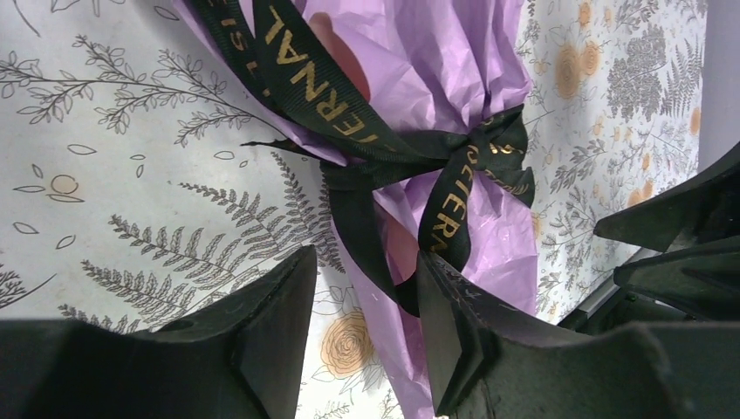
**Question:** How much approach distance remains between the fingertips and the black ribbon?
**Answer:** 2.1 cm.

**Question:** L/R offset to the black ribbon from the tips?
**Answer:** Left 2.3 cm.

